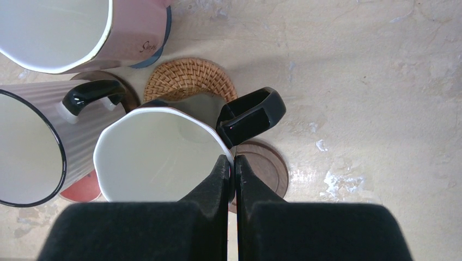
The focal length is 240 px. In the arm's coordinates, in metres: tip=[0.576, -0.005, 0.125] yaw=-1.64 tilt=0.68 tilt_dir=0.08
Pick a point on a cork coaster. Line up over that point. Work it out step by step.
Cork coaster: at (183, 77)
Where the gripper would land: (245, 127)
Gap right in the image ~ -0.061 m
Gap up in the image ~ 0.051 m
Image right, in the arm's axes = (cos(yaw), sin(yaw)) = (cos(-1.64), sin(-1.64)) = (-0.069, -0.998)
Image up, in the arm's axes = (-sin(yaw), cos(yaw)) = (0.998, -0.069)
Move = gap right * image right + gap up * image up = -0.061 * (-0.069, -0.998) + 0.051 * (0.998, -0.069) = (0.055, 0.057) m
Target = tip + move = (0.576, -0.005) + (0.055, 0.057) = (0.631, 0.052) m
Distance to move = sqrt(0.055**2 + 0.057**2) = 0.079 m
Lined up before the move (within 0.02 m)? 0.079 >= 0.02, so no
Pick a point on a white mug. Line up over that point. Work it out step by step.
White mug: at (66, 36)
Where the gripper would land: (245, 127)
Gap right in the image ~ -0.113 m
Gap up in the image ~ 0.076 m
Image right, in the arm's axes = (cos(yaw), sin(yaw)) = (cos(-1.64), sin(-1.64)) = (-0.069, -0.998)
Image up, in the arm's axes = (-sin(yaw), cos(yaw)) = (0.998, -0.069)
Move = gap right * image right + gap up * image up = -0.113 * (-0.069, -0.998) + 0.076 * (0.998, -0.069) = (0.084, 0.108) m
Target = tip + move = (0.576, -0.005) + (0.084, 0.108) = (0.660, 0.103) m
Distance to move = sqrt(0.084**2 + 0.108**2) = 0.137 m
Lined up before the move (within 0.02 m)? 0.137 >= 0.02, so no
